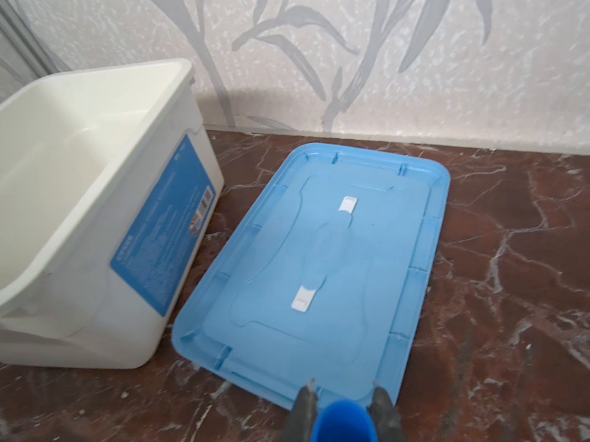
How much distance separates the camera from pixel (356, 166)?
Around 47.9 centimeters
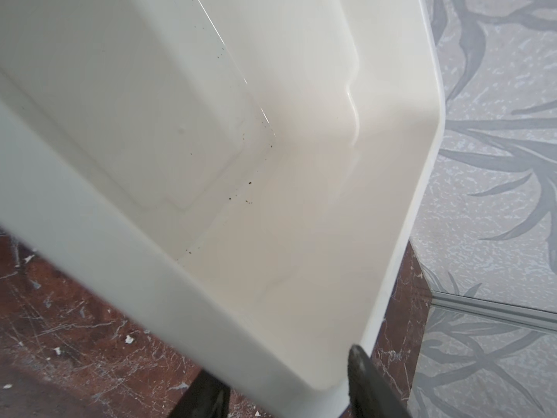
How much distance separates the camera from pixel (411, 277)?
Around 60.0 centimeters
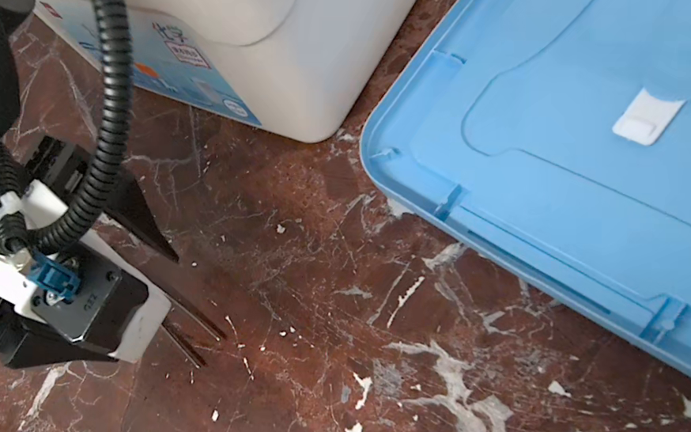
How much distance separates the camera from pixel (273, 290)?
Around 32.3 centimeters
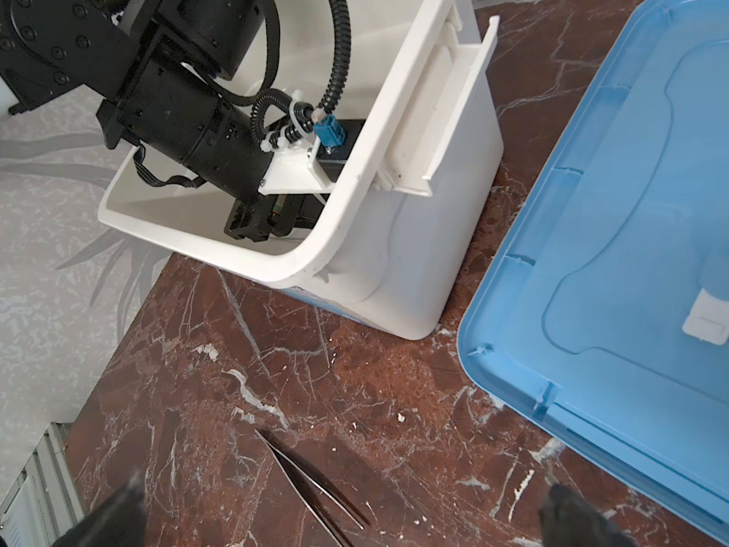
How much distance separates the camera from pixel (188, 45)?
Around 25.7 centimeters
